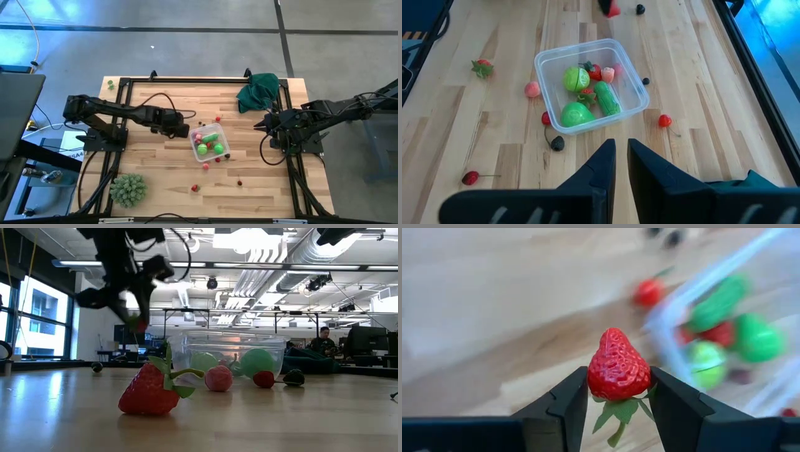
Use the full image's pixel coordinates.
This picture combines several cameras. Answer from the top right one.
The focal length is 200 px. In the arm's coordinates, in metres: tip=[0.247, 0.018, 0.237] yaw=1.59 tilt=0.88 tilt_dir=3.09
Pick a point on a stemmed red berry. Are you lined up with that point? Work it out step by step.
Stemmed red berry: pixel (470, 178)
Going straight down, the gripper lands at: (596, 200)
Offset right in the picture ≈ -0.199 m
Offset up in the picture ≈ 0.028 m
Picture right, in the arm's axes = (cos(yaw), sin(yaw)) = (cos(1.59), sin(1.59)) = (-0.019, 1.000)
Picture up, in the arm's axes = (-sin(yaw), cos(yaw)) = (-1.000, -0.019)
Move = offset right × picture right + offset up × picture up = -0.199 × (-0.019, 1.000) + 0.028 × (-1.000, -0.019) = (-0.024, -0.200) m
Target = tip + move = (0.247, 0.018) + (-0.024, -0.200) = (0.223, -0.182) m
Distance to move = √((-0.024)² + (-0.200)²) = 0.201 m
Lined up (within 0.02 m)? 0.201 ≥ 0.02, so no
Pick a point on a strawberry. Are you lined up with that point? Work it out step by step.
Strawberry: pixel (481, 67)
Going straight down, the gripper lands at: (596, 200)
Offset right in the picture ≈ -0.235 m
Offset up in the picture ≈ 0.238 m
Picture right, in the arm's axes = (cos(yaw), sin(yaw)) = (cos(1.59), sin(1.59)) = (-0.019, 1.000)
Picture up, in the arm's axes = (-sin(yaw), cos(yaw)) = (-1.000, -0.019)
Move = offset right × picture right + offset up × picture up = -0.235 × (-0.019, 1.000) + 0.238 × (-1.000, -0.019) = (-0.234, -0.240) m
Target = tip + move = (0.247, 0.018) + (-0.234, -0.240) = (0.013, -0.222) m
Distance to move = √((-0.234)² + (-0.240)²) = 0.335 m
Lined up (within 0.02 m)? 0.335 ≥ 0.02, so no
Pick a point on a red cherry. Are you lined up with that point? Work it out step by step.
Red cherry: pixel (665, 120)
Going straight down, the gripper lands at: (596, 200)
Offset right in the picture ≈ 0.130 m
Offset up in the picture ≈ 0.144 m
Picture right, in the arm's axes = (cos(yaw), sin(yaw)) = (cos(1.59), sin(1.59)) = (-0.019, 1.000)
Picture up, in the arm's axes = (-sin(yaw), cos(yaw)) = (-1.000, -0.019)
Move = offset right × picture right + offset up × picture up = 0.130 × (-0.019, 1.000) + 0.144 × (-1.000, -0.019) = (-0.146, 0.127) m
Target = tip + move = (0.247, 0.018) + (-0.146, 0.127) = (0.101, 0.145) m
Distance to move = √((-0.146)² + 0.127²) = 0.194 m
Lined up (within 0.02 m)? 0.194 ≥ 0.02, so no
